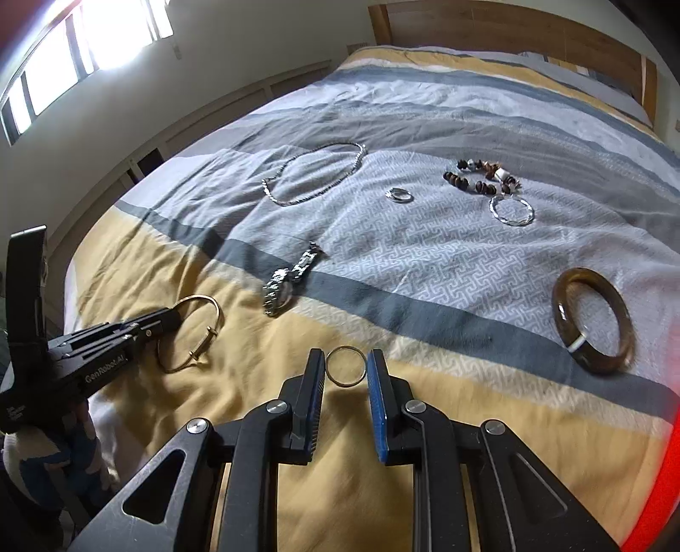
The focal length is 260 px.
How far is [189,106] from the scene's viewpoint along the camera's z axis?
895 millimetres

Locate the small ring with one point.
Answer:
(346, 366)

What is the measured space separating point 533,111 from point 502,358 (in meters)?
0.554

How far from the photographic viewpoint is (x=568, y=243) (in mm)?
145

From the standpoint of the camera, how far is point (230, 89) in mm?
1027

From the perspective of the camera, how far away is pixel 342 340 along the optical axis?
144 millimetres

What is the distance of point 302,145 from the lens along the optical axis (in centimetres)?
33.1

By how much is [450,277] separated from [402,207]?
79 mm

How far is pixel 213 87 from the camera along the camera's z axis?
93.7 centimetres

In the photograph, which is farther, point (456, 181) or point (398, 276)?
point (456, 181)

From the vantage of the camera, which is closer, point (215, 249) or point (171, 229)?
point (215, 249)

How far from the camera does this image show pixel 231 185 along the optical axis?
30.0 cm

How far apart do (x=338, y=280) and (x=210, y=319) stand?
99 millimetres

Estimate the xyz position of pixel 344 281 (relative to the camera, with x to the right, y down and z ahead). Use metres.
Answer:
(-0.001, -0.005, 0.170)

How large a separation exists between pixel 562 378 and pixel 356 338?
0.392 ft

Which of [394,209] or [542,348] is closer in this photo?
[542,348]

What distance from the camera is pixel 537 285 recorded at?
132 mm

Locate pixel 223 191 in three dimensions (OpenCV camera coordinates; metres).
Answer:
(-0.156, -0.125, 0.292)
